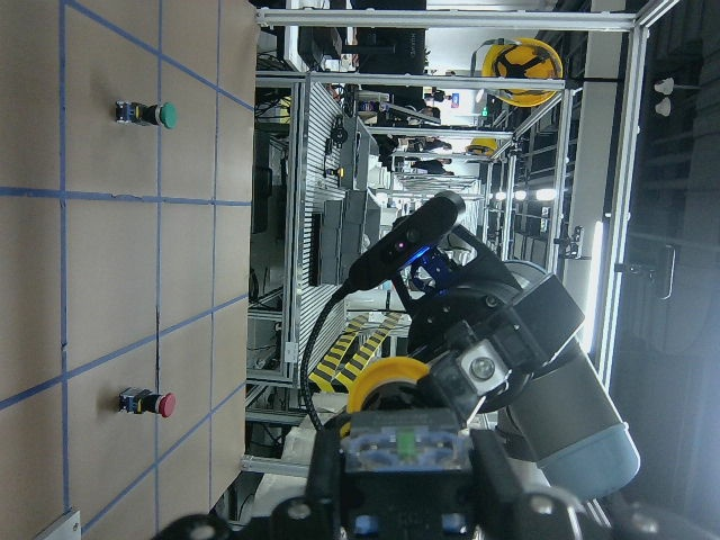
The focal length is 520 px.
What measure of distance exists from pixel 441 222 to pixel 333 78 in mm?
1673

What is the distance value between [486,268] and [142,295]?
2.334 feet

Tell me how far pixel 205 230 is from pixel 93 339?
39.8 centimetres

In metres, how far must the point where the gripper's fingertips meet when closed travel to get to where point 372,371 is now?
0.080

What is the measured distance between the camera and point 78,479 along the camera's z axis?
735 millimetres

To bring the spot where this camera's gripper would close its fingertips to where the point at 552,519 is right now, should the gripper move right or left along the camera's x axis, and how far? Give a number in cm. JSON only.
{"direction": "right", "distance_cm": 2.9}

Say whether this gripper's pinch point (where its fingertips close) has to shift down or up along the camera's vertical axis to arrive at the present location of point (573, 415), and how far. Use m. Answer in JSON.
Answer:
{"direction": "down", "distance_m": 0.050}

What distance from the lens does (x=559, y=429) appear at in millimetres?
393

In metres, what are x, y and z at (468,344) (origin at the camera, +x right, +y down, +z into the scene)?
(0.044, 0.030, 0.216)

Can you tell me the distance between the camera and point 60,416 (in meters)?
0.691

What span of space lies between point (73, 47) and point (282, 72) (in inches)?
49.57

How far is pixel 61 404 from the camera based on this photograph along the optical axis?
692 millimetres

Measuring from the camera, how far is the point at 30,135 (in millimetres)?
604

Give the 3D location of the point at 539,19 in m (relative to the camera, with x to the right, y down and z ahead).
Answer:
(0.408, -0.585, 1.206)

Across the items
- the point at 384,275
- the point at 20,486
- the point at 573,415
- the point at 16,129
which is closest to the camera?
the point at 384,275

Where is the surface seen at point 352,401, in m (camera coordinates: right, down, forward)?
(-0.005, 0.057, 0.232)

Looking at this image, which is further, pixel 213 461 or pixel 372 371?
pixel 213 461

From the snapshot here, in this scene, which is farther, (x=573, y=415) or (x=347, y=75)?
(x=347, y=75)

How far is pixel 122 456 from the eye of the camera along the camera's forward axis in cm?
84.6

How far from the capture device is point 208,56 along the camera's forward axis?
1.056 metres

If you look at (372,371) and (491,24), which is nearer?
(372,371)

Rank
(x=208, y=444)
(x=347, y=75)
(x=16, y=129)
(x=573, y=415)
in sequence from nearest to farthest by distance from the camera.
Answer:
1. (x=573, y=415)
2. (x=16, y=129)
3. (x=208, y=444)
4. (x=347, y=75)

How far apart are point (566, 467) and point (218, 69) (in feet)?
3.357

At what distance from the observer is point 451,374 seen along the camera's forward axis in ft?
0.668

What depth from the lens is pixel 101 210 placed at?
2.447 ft

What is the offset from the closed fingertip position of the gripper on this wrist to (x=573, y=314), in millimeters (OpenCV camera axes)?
(81, -39, 72)

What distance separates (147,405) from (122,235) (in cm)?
27.1
